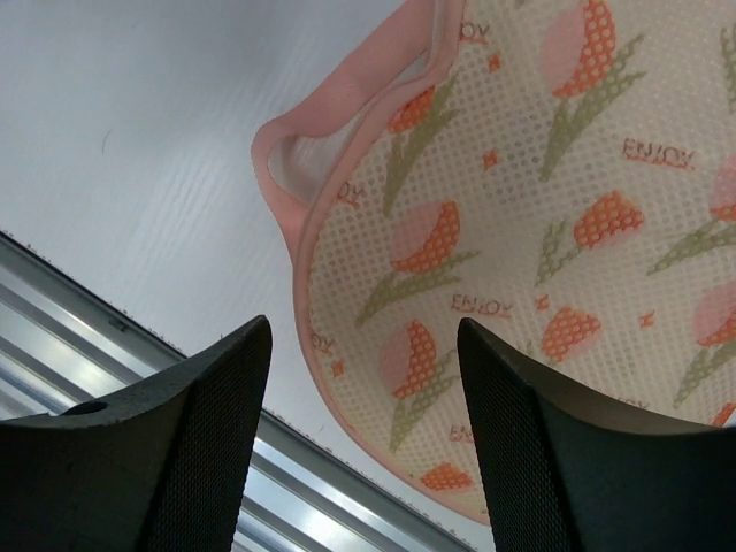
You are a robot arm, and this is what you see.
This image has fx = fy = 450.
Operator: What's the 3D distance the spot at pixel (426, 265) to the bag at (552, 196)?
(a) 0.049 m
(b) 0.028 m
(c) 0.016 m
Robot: (a)
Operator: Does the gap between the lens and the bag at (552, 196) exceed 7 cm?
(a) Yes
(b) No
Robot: (a)
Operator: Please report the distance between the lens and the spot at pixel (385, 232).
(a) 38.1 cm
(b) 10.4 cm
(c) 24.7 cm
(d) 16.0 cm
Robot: (d)
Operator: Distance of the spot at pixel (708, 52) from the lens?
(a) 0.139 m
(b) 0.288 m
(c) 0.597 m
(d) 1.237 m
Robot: (a)
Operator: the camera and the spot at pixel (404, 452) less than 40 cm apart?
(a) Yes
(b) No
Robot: (a)
